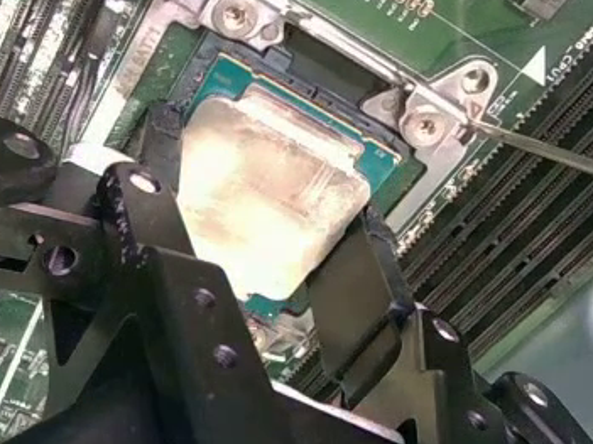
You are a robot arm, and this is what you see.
The range from the camera to the point at (294, 276) is 15cm.
From the lens, the point at (548, 341) is about 18cm away.
The distance separating the point at (426, 301) and the point at (228, 63) is roughly 8cm.
From the lens, the point at (228, 63) is about 13cm away.
